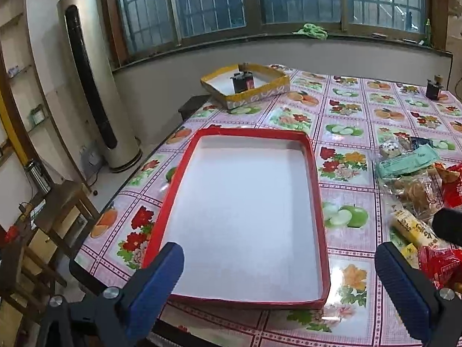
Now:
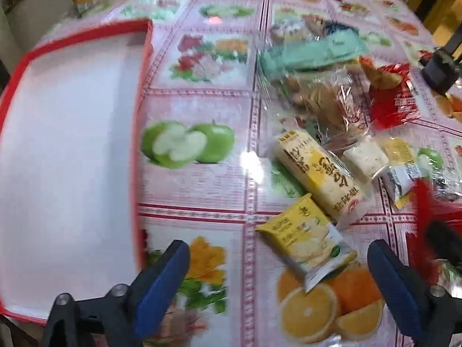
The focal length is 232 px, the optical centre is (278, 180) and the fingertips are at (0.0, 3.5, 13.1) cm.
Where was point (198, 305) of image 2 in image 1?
[350, 300]
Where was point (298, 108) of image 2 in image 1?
[401, 199]
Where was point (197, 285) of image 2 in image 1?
[349, 289]
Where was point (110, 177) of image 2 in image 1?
[296, 228]
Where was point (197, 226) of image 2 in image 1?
[350, 259]
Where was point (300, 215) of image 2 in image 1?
[408, 252]
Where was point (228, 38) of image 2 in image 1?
[352, 152]
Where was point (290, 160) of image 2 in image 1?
[400, 225]
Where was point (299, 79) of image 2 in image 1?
[401, 180]
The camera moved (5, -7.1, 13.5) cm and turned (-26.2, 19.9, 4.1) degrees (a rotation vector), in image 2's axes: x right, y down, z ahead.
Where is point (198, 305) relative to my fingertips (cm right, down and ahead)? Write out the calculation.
Match in image 1: (350, 300)
Lens distortion: large, but it has little effect on this depth
Without the rotation = (350, 300) rotated by (26.2, -19.9, -4.1) degrees = (267, 180)
Shift in y = 180 - 305 = -125 px
Pixels from centre = 180 - 180 = 0 px
Depth = (focal length * move down - pixels from centre * move ahead) / shift = (232 * (-7.1) - 0 * 13.5) / (-125) = (-1647.2 - 0) / (-125) = -1647.2 / (-125) = 13.2 cm
Right of the camera ~ -5.3 cm
Down from the camera ~ 8.3 cm
Offset = (right, down, depth) - fingertips = (-5.3, 8.3, 13.2) - (0.0, 3.5, 13.1) = (-5.3, 4.8, 0.1) cm
Between the fingers? no
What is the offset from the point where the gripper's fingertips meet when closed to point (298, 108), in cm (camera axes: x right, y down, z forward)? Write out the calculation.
Match in image 1: (401, 199)
Lens distortion: too large to triangulate
Depth by eye ~ 21.8 cm
Right of the camera ~ 1.9 cm
Down from the camera ~ -7.0 cm
Offset = (right, down, depth) - fingertips = (1.9, -7.0, 21.8) - (0.0, 3.5, 13.1) = (1.9, -10.5, 8.7) cm
Between the fingers? no
